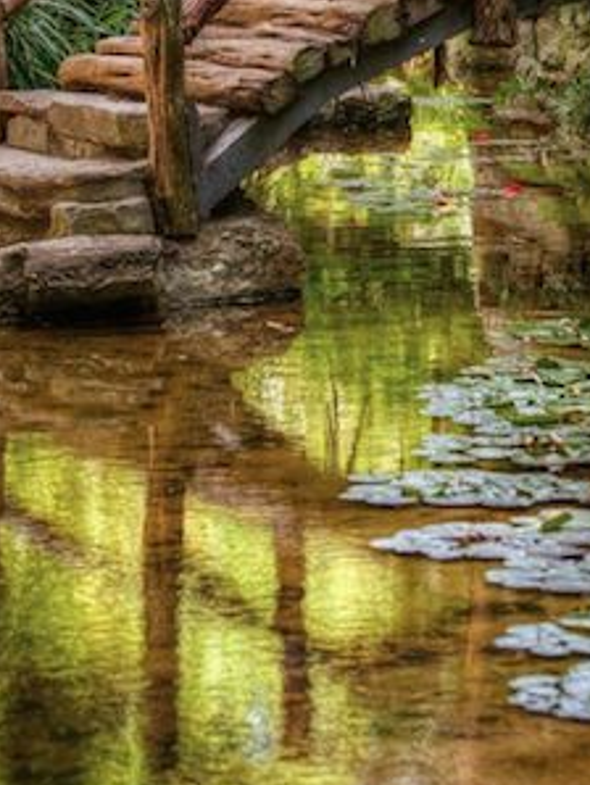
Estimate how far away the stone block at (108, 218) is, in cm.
754.3
